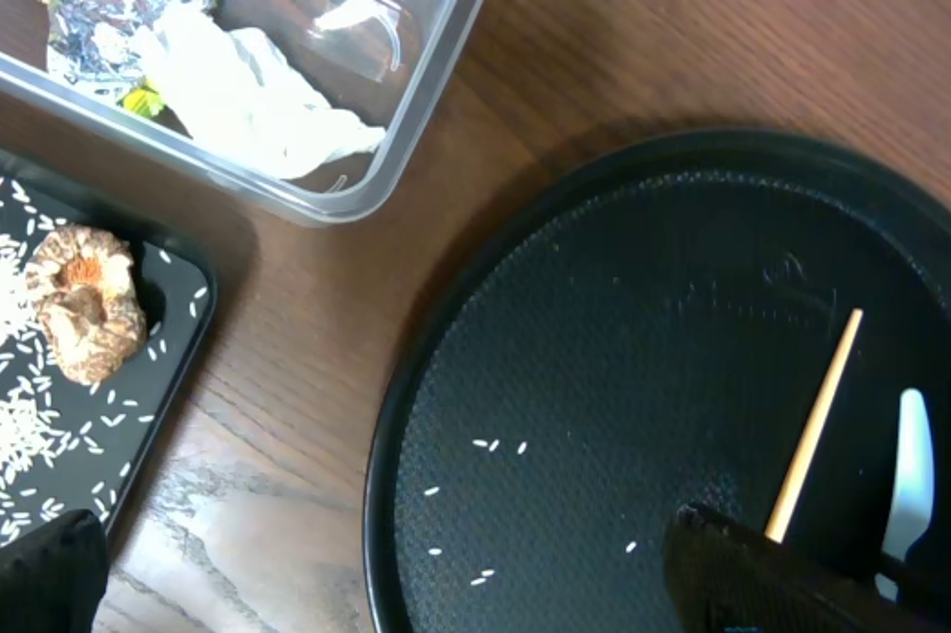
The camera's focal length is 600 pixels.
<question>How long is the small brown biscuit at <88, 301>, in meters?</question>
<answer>~0.064 meters</answer>
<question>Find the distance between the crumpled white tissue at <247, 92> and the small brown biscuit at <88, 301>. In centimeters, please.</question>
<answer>~10.8 centimeters</answer>
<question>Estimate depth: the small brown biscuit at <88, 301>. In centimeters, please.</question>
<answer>~24.3 centimeters</answer>
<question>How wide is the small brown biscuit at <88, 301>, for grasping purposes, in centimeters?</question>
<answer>~4.0 centimeters</answer>
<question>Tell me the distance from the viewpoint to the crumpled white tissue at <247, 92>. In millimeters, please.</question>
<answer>~242 millimeters</answer>
